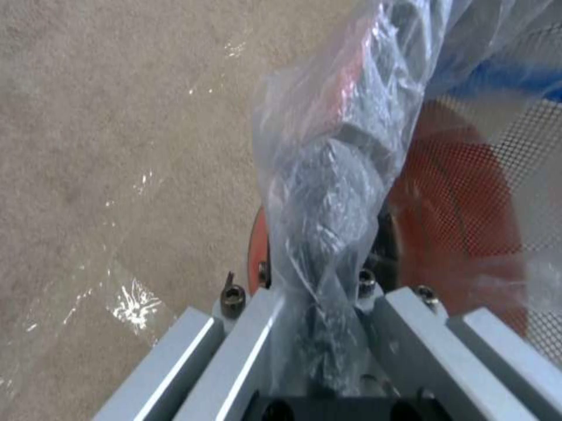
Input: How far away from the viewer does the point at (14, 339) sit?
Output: 12.8 inches
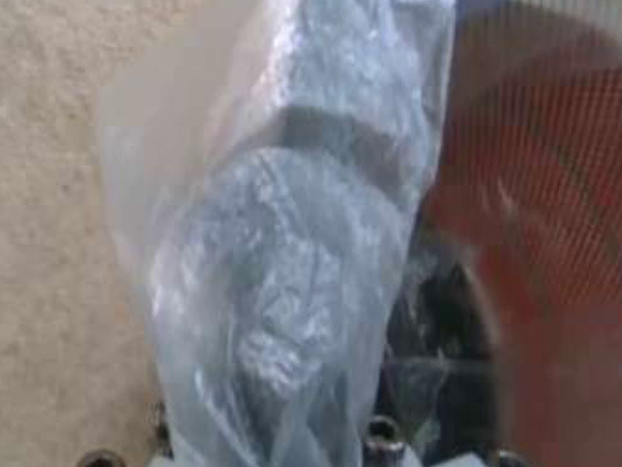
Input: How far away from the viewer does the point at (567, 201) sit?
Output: 8.9 inches
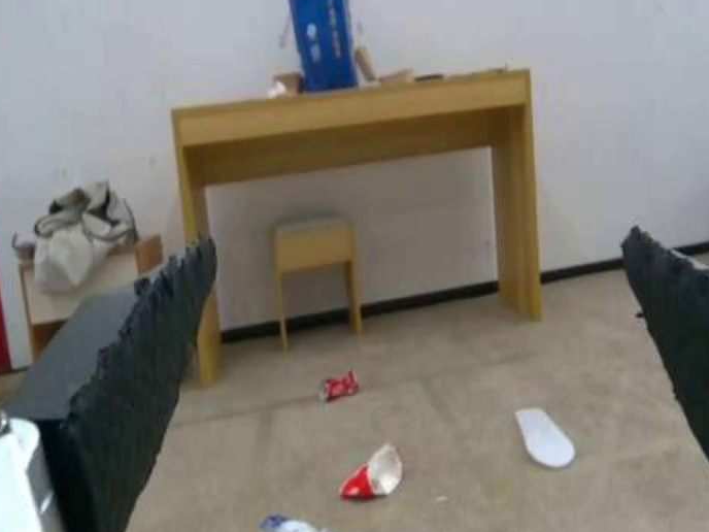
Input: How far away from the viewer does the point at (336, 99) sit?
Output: 75.6 inches
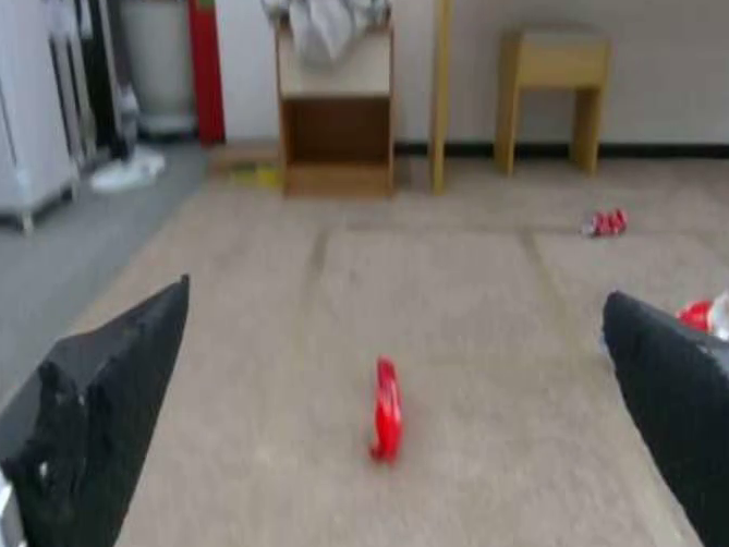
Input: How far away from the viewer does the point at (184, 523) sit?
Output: 30.2 inches
